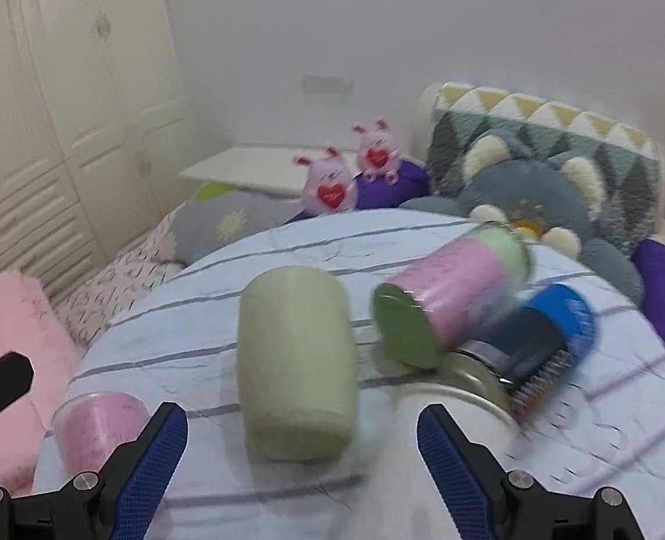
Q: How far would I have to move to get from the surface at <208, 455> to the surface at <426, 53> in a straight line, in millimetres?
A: 1192 mm
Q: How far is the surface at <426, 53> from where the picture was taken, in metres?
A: 0.970 m
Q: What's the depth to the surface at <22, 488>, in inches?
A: 13.8 in
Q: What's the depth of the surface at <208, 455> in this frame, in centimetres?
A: 19.5 cm
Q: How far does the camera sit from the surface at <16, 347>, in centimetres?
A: 58.4 cm
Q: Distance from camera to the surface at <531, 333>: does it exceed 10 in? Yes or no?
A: No
